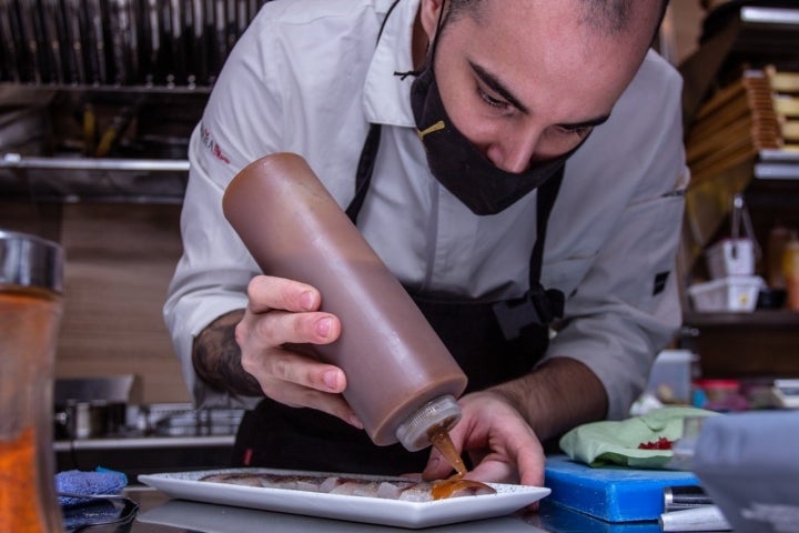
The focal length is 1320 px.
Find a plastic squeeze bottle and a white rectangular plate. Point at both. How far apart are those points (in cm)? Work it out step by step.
Plastic squeeze bottle: pixel (355, 295), depth ≈ 92.5 cm
White rectangular plate: pixel (345, 502), depth ≈ 89.4 cm
Difference in the image plane ≈ 13.9 cm
Depth difference = 92.5 − 89.4 = 3.1 cm
Straight-line distance = √(difference in the image plane² + depth difference²) = √(13.9² + 3.1²) = 14.2 cm
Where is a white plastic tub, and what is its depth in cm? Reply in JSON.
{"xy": [727, 294], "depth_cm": 231.3}
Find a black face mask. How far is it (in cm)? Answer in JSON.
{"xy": [466, 157], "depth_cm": 115.0}
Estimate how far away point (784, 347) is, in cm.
258.7
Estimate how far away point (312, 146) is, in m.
1.305
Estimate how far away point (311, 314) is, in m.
0.923
